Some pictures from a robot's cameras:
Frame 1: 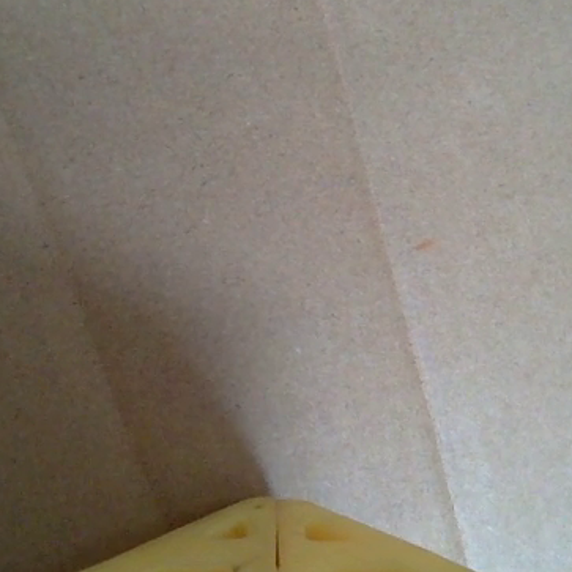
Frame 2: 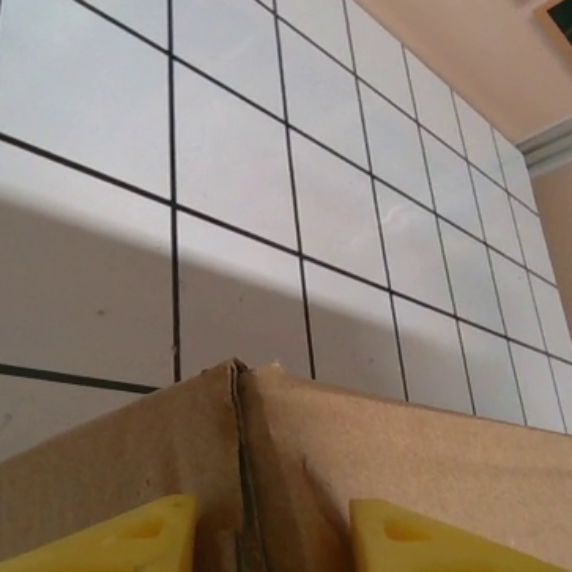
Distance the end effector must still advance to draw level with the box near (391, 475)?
roughly 19mm
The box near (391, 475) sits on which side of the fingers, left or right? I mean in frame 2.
right
